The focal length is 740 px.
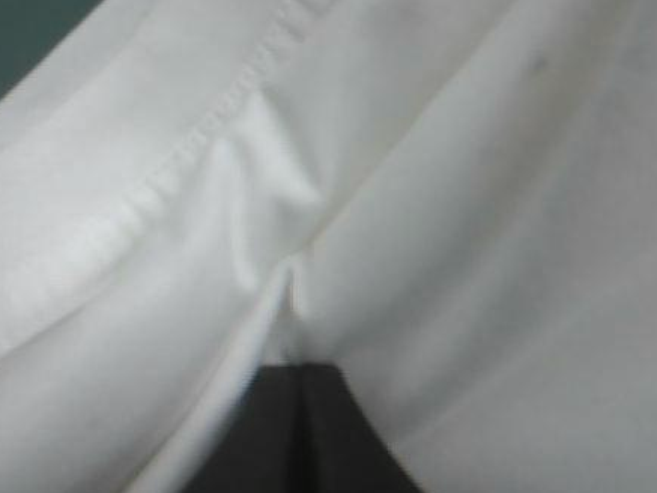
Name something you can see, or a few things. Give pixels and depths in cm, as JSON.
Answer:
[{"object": "stitched hem", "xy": [122, 224], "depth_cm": 11.7}, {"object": "T-shirt", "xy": [543, 277], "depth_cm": 14.1}]

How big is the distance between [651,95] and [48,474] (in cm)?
12.9

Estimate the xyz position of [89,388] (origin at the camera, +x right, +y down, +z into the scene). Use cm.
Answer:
(-3.6, 2.1, 11.0)

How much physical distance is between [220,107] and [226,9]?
0.057ft

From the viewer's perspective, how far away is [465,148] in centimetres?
13.3

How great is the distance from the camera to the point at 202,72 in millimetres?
124

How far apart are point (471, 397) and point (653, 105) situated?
0.224ft

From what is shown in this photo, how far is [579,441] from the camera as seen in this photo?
13.8 cm

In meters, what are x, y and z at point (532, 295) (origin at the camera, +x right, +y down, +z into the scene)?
(0.038, 0.009, 0.140)

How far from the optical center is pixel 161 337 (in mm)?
114

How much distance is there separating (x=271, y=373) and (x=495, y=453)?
0.047 metres

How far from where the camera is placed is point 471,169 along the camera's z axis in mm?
133

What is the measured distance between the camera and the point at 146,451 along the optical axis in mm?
115

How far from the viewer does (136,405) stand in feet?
0.371

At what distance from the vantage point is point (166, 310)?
115mm
